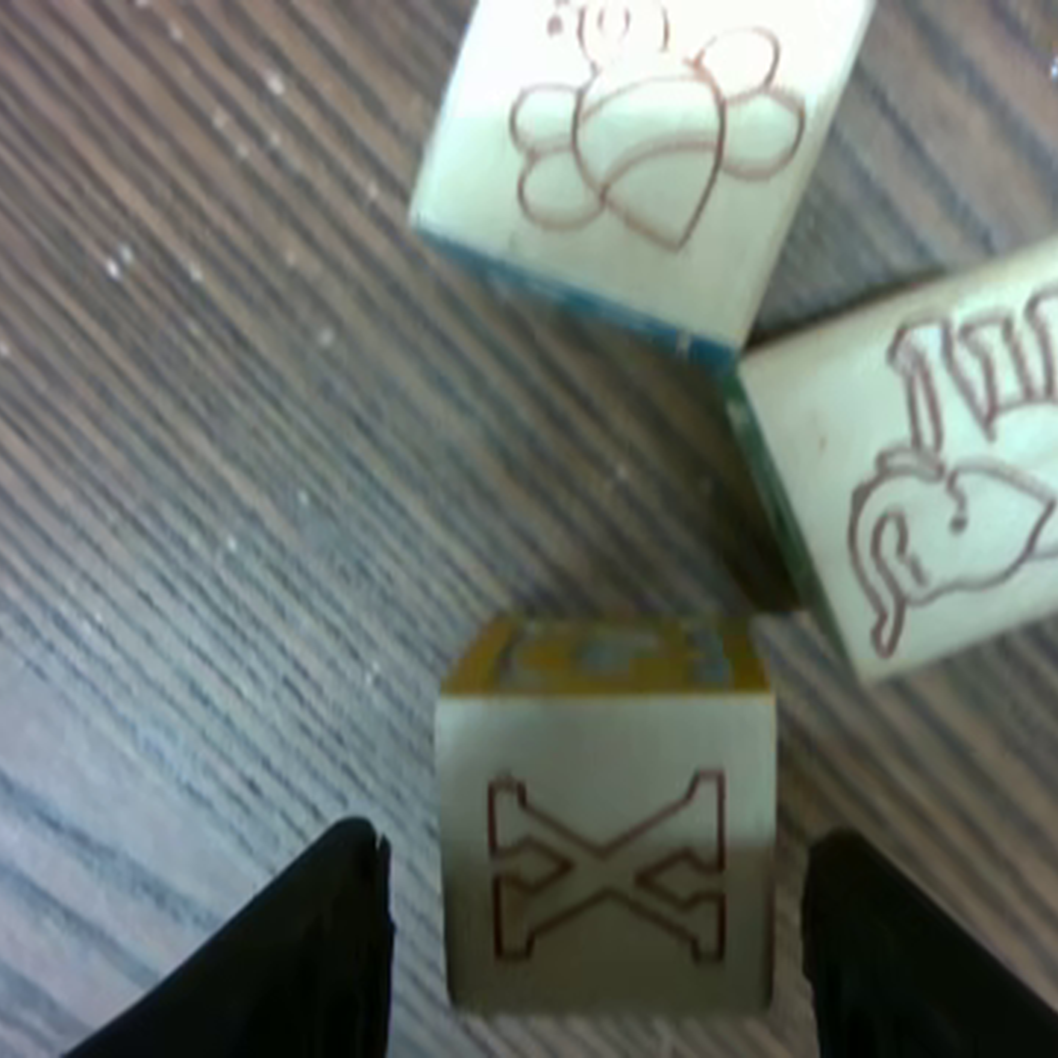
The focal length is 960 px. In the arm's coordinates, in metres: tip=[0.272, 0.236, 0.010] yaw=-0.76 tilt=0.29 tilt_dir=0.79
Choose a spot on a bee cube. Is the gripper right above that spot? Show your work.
Bee cube: at (606, 745)
Going straight down, the gripper lands at: (618, 874)
Gap right in the image ~ -0.001 m
Gap up in the image ~ 0.017 m
Image right, in the arm's axes = (cos(yaw), sin(yaw)) = (cos(-0.76), sin(-0.76)) = (0.725, -0.689)
Image up, in the arm's axes = (-sin(yaw), cos(yaw)) = (0.689, 0.725)
Move = gap right * image right + gap up * image up = -0.001 * (0.725, -0.689) + 0.017 * (0.689, 0.725) = (0.011, 0.013) m
Goal = tip + move = (0.272, 0.236) + (0.011, 0.013) = (0.283, 0.249) m
Distance to move = sqrt(0.011**2 + 0.013**2) = 0.017 m
Lined up (within 0.02 m)? 0.017 < 0.02, so yes
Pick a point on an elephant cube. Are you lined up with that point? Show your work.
Elephant cube: at (965, 468)
Going straight down, the gripper lands at: (618, 874)
Gap right in the image ~ 0.028 m
Gap up in the image ~ 0.042 m
Image right, in the arm's axes = (cos(yaw), sin(yaw)) = (cos(-0.76), sin(-0.76)) = (0.725, -0.689)
Image up, in the arm's axes = (-sin(yaw), cos(yaw)) = (0.689, 0.725)
Move = gap right * image right + gap up * image up = 0.028 * (0.725, -0.689) + 0.042 * (0.689, 0.725) = (0.049, 0.011) m
Goal = tip + move = (0.272, 0.236) + (0.049, 0.011) = (0.321, 0.247) m
Distance to move = sqrt(0.049**2 + 0.011**2) = 0.050 m
Lined up (within 0.02 m)? 0.050 >= 0.02, so no
